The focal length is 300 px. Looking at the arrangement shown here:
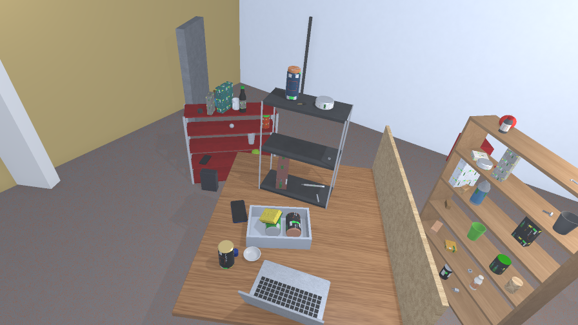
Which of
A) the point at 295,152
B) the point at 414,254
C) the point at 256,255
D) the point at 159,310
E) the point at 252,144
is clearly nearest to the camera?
the point at 414,254

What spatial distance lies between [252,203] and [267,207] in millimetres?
145

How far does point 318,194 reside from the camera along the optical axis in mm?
1709

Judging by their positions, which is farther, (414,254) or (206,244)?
(206,244)

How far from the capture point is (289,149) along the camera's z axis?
5.156 feet

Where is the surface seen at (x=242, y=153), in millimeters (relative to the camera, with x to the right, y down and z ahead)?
(-308, -57, 1978)

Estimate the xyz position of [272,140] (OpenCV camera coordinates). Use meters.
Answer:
(-0.089, -0.117, 1.621)

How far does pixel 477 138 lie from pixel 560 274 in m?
0.880

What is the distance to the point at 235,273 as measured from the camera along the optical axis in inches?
50.77

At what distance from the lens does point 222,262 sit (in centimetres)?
127.3

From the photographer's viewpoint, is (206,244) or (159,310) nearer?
(206,244)

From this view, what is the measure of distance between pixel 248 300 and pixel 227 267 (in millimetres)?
217

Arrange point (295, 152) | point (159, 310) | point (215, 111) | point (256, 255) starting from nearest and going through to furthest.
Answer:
point (256, 255), point (295, 152), point (159, 310), point (215, 111)

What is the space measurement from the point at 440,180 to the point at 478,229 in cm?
39.2

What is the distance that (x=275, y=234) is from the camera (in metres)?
1.443

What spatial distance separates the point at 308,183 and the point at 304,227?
0.332 metres

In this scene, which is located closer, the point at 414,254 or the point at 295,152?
the point at 414,254

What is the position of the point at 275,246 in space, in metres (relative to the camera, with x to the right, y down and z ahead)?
(-0.062, 0.390, 1.400)

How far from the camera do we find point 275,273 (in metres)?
1.295

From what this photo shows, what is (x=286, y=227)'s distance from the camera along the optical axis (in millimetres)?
1453

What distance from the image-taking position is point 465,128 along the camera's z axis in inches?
74.64

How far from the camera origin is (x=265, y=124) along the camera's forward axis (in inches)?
108.20

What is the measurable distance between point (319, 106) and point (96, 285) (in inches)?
76.39
